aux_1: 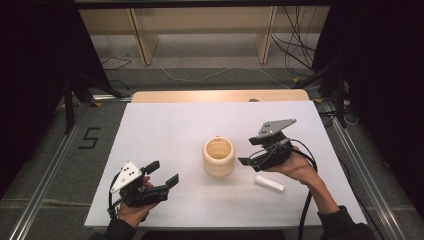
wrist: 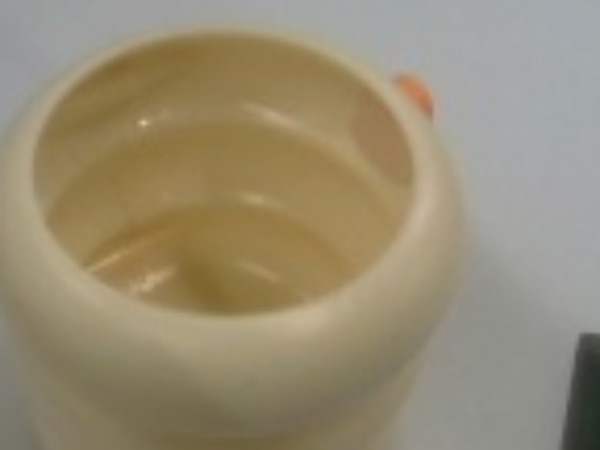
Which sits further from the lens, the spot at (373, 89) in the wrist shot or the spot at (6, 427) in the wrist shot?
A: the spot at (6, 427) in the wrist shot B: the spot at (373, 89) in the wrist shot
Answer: A
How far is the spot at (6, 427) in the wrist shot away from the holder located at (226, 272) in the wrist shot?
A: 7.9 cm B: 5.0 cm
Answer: A
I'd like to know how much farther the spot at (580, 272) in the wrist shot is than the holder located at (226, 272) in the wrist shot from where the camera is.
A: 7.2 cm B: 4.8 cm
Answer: B
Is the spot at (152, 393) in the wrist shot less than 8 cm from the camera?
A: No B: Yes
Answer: A
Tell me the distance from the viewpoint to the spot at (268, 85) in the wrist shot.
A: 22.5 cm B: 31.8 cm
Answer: A
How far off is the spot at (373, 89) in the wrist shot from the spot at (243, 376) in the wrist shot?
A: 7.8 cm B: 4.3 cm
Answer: A
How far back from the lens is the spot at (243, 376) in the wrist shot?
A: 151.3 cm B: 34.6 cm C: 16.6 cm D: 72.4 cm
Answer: C
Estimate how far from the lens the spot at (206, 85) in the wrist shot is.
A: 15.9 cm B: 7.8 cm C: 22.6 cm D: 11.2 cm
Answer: C
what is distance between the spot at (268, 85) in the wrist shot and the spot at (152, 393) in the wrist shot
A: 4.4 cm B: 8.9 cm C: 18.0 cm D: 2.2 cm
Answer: B
